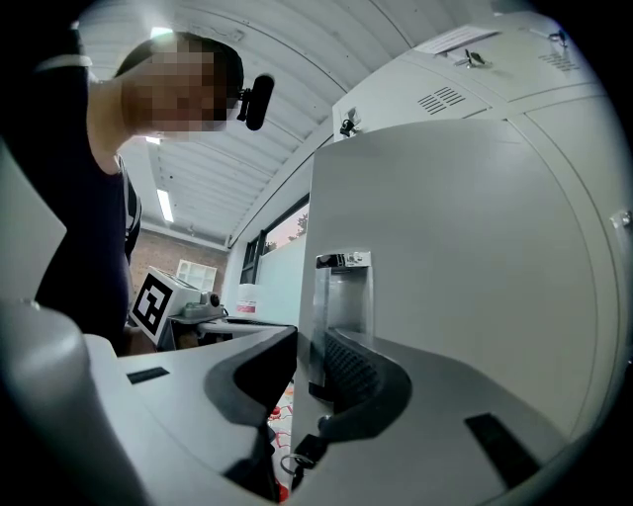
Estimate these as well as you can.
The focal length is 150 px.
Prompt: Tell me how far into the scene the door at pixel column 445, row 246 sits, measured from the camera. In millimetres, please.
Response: Around 79 mm

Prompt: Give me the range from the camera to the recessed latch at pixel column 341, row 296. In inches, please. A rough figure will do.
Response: Around 4 in

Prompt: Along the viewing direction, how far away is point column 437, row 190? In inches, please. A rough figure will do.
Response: Around 3 in

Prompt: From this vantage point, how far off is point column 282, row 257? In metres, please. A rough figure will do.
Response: Around 2.05 m

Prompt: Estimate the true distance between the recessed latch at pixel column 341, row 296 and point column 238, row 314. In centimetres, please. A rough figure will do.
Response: Around 138 cm

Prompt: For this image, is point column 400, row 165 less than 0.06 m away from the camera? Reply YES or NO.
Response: NO

